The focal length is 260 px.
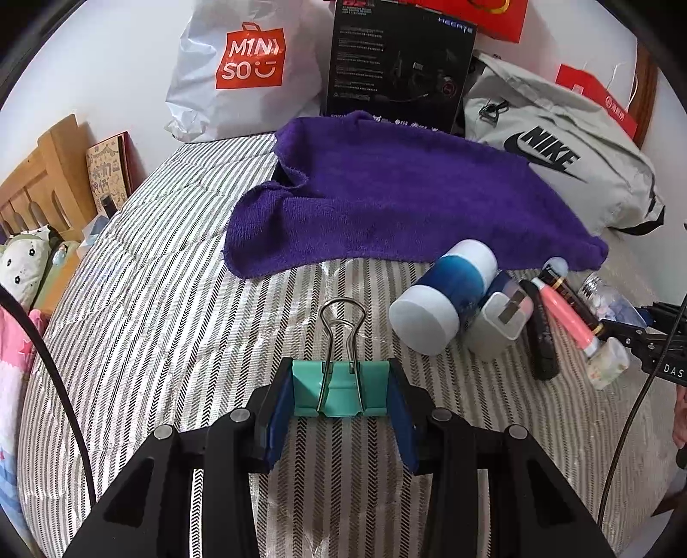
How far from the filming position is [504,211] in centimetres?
23.5

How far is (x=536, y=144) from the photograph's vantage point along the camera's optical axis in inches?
10.24

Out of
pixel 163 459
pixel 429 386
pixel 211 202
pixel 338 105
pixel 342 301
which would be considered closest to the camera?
pixel 163 459

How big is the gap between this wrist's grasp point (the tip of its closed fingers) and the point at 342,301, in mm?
41

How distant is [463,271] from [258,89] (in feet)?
1.05

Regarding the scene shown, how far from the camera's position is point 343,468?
100mm

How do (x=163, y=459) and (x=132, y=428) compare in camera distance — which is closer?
(x=163, y=459)

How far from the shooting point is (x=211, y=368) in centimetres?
12.3

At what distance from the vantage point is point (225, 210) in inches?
8.15

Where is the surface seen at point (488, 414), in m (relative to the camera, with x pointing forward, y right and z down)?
(0.116, 0.081, 0.063)

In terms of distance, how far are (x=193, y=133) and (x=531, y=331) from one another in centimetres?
46.1

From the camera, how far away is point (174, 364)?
0.401 ft

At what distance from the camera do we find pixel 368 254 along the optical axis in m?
0.17

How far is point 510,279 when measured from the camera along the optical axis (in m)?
0.15

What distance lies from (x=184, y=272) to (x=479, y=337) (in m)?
0.19

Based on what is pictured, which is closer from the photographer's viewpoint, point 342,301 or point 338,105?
point 342,301

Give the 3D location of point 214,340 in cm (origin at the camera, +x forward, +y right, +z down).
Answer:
(13.4, -7.0, 2.4)

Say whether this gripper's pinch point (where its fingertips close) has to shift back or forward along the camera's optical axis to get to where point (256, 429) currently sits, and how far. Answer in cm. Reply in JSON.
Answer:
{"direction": "back", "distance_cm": 6.1}

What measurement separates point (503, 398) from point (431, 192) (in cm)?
19.6

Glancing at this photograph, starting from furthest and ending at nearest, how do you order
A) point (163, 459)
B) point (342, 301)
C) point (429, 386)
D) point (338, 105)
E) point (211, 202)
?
point (338, 105), point (211, 202), point (342, 301), point (429, 386), point (163, 459)

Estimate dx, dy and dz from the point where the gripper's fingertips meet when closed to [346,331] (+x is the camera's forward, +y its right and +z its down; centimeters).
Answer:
(1.3, 0.4, -1.6)

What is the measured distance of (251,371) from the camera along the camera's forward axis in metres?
0.12

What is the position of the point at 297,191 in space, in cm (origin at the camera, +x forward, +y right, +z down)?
(16.5, -2.8, -7.1)

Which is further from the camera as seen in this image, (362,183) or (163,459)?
(362,183)

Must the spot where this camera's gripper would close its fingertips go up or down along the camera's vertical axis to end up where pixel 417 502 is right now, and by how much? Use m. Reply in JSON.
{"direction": "down", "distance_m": 0.059}

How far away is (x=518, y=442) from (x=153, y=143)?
0.74 metres
